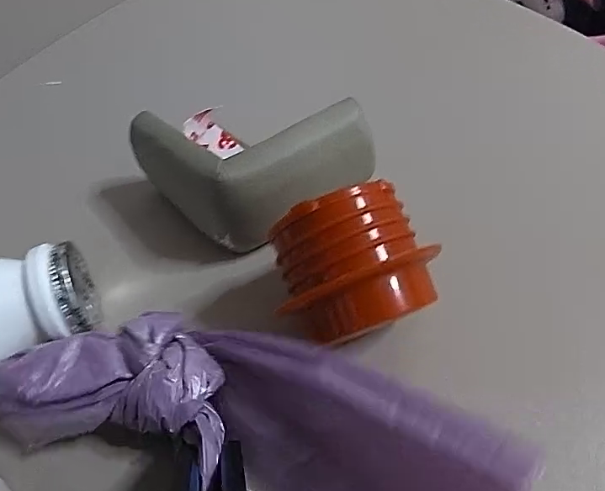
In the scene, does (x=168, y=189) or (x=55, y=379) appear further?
(x=168, y=189)

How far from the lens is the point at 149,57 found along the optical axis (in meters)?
0.265

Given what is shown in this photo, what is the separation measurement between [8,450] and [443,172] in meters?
0.174

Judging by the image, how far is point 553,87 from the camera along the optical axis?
20.3 cm

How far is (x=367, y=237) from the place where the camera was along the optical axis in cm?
11.9

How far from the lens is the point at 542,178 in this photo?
17.2 centimetres

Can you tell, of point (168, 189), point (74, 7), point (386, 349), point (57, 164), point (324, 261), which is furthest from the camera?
point (74, 7)

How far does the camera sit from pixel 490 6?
25.0 cm

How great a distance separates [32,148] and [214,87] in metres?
0.097

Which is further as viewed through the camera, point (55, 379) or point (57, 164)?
point (57, 164)

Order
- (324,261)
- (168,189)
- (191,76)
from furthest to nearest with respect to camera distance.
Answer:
(191,76) → (168,189) → (324,261)

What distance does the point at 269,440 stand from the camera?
0.383 ft

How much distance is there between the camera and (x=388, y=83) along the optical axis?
21.4 cm

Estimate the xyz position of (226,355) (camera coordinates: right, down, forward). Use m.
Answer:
(-0.019, 0.027, 0.125)

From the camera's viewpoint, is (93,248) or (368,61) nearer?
(93,248)

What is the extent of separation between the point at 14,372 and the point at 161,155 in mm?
83

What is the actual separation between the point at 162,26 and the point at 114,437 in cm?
24.6

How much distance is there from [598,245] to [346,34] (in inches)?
6.16

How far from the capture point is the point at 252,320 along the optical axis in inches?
6.01

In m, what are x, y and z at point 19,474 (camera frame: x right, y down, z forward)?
(-0.086, 0.069, 0.130)

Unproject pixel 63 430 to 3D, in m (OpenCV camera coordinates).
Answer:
(-0.067, 0.051, 0.128)

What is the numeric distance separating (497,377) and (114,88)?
22.5 cm

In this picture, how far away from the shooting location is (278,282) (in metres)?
0.160
